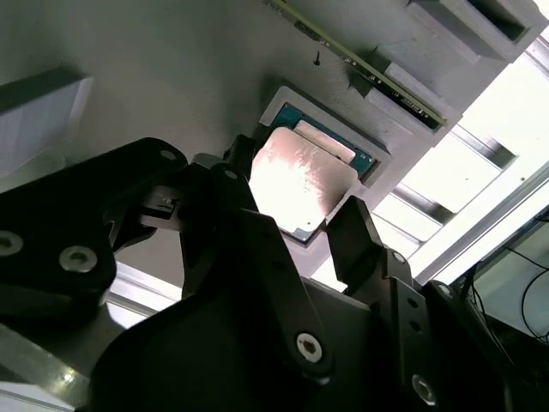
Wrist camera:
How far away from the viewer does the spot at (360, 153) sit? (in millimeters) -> 144 mm.
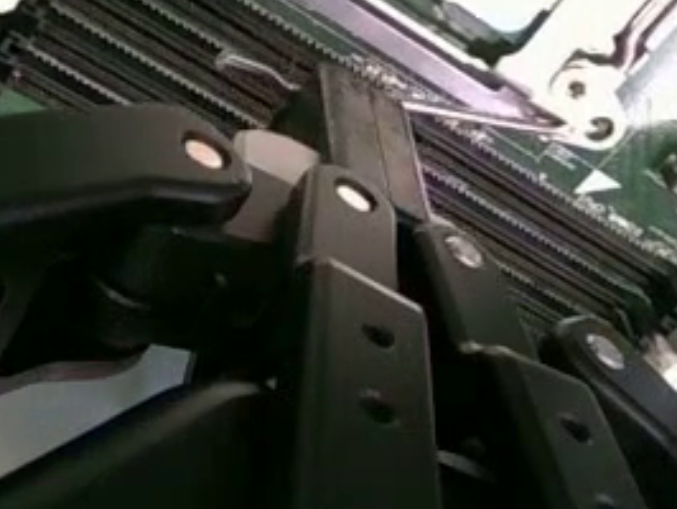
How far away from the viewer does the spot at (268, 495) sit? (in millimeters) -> 78 mm.
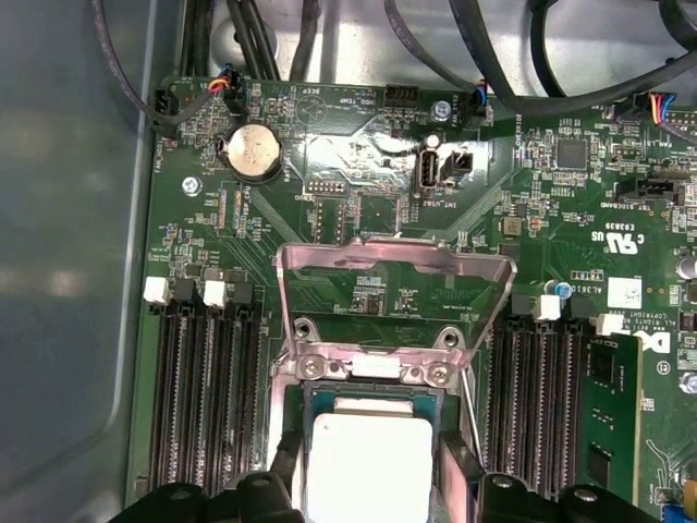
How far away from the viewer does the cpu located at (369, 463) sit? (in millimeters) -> 149 mm.
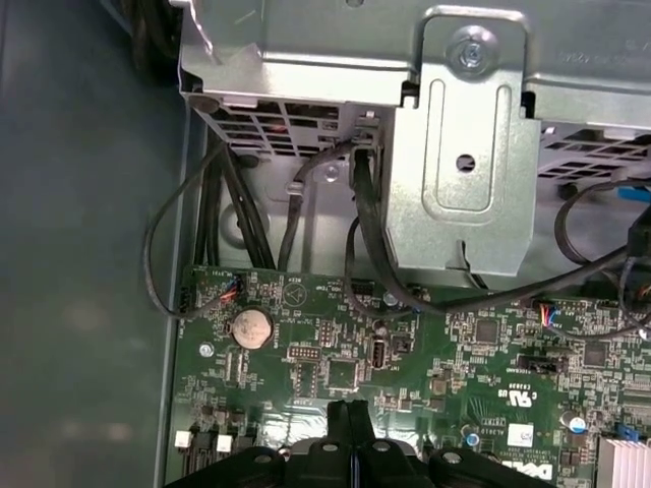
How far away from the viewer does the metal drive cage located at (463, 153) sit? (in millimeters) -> 132 mm.
